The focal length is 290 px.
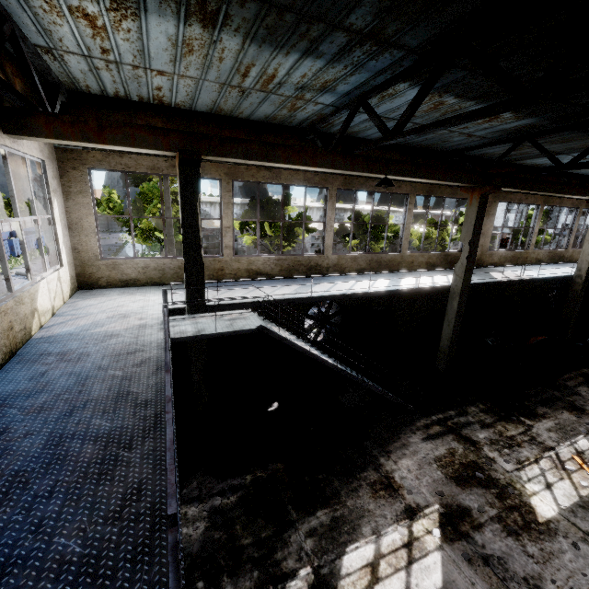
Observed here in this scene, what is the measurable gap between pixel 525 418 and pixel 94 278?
49.9 ft

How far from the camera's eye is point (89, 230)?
8.75 meters

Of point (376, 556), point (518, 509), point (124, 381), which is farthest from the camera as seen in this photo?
point (518, 509)

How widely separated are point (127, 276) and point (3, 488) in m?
7.57

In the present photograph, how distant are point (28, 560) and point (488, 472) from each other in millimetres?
9811

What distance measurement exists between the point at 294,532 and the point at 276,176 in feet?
33.6

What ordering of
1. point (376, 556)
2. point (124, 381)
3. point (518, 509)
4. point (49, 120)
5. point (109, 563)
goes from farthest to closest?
point (518, 509) > point (376, 556) > point (49, 120) > point (124, 381) > point (109, 563)

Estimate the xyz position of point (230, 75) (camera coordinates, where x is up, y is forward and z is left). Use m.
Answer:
(4.96, 6.65, 1.44)

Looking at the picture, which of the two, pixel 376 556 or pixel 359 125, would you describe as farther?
pixel 359 125

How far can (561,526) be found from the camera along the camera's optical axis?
6734 millimetres

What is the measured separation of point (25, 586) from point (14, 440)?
1833mm

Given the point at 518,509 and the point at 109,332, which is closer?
the point at 109,332

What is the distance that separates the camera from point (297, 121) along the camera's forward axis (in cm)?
976

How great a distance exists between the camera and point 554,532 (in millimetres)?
6605

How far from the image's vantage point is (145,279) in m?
9.70

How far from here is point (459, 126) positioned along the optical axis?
9672 mm

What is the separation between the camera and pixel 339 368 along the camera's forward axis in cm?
812

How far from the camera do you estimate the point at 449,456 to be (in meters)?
8.59

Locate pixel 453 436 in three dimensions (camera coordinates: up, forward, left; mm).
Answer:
(-4519, 9359, -5045)

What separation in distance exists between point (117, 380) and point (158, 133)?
198 inches

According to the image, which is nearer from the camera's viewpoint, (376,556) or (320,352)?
(376,556)

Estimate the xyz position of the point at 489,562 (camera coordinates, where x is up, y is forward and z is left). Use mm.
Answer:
(-5437, 5969, -3945)

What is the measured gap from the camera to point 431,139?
445 inches
